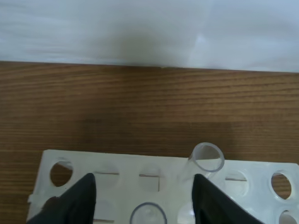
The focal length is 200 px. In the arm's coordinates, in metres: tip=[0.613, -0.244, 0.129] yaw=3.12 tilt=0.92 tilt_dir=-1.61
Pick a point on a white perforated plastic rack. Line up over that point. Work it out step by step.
White perforated plastic rack: at (53, 187)
Where the gripper would land: (141, 193)
Offset right in the image ≈ -0.058 m
Offset up in the image ≈ 0.002 m
Image right, in the arm's axes = (cos(yaw), sin(yaw)) = (cos(3.12), sin(3.12)) = (-1.000, 0.022)
Image up, in the arm's axes = (-sin(yaw), cos(yaw)) = (-0.022, -1.000)
Move = offset right × image right + offset up × image up = -0.058 × (-1.000, 0.022) + 0.002 × (-0.022, -1.000) = (0.058, -0.003) m
New position = tip + move = (0.613, -0.244) + (0.058, -0.003) = (0.671, -0.247) m
Distance to move = √(0.058² + (-0.003)²) = 0.058 m
Already lined up (within 0.02 m)? 0.058 ≥ 0.02, so no
